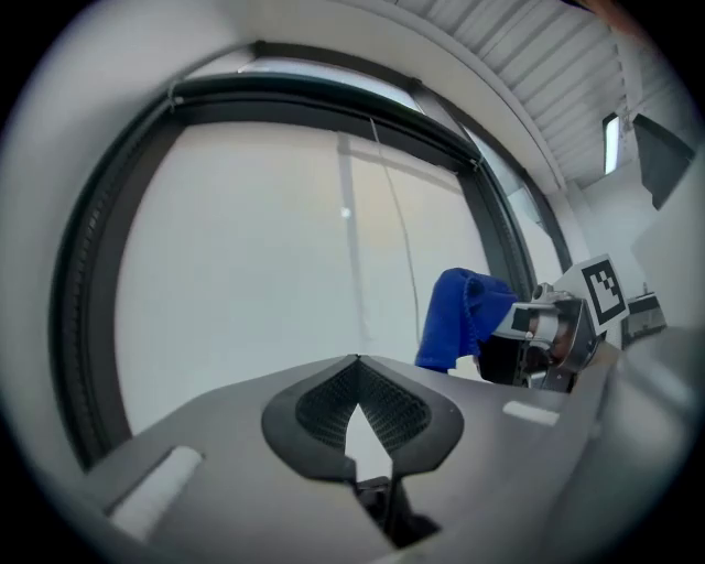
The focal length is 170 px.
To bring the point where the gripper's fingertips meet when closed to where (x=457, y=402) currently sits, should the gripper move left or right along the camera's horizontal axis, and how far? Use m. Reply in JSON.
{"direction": "right", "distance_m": 0.034}

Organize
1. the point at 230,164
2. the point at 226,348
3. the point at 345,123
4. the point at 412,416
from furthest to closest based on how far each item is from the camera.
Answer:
the point at 345,123, the point at 230,164, the point at 226,348, the point at 412,416

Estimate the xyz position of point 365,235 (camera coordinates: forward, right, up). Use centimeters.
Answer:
(27.8, 2.0, 7.1)

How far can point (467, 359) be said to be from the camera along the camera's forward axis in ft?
0.927

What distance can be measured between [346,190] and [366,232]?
9.6cm

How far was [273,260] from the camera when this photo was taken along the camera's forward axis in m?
0.219

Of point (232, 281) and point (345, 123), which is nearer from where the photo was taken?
point (232, 281)

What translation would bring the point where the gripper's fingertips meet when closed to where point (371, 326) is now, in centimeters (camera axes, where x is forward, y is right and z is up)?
(13.0, 1.9, -2.1)

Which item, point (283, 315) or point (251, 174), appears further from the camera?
point (251, 174)

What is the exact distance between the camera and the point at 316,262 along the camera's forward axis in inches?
9.36

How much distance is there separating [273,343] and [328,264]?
0.132 m

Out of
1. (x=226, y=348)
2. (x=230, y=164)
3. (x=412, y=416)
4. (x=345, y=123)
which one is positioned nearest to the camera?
(x=412, y=416)

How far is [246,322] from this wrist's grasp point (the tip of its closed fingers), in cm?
16.4

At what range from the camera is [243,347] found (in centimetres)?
17.8

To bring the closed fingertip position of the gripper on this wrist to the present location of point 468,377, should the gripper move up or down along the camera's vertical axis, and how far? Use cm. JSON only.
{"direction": "down", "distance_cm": 15.6}

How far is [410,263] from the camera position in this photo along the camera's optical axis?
29.5cm

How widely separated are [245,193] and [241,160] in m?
0.088

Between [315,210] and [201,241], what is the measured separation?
183 mm

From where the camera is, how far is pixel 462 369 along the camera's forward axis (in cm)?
27.2

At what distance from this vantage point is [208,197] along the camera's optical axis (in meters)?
0.204

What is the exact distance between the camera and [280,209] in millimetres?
240

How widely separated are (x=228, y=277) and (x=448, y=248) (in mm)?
420

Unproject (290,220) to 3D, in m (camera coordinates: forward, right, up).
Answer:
(0.241, -0.098, 0.086)

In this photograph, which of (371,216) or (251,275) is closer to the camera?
(251,275)

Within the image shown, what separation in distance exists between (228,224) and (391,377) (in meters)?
0.276

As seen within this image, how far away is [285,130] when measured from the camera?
0.287 metres

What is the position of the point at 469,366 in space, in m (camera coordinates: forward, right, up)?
(0.280, 0.242, -0.187)
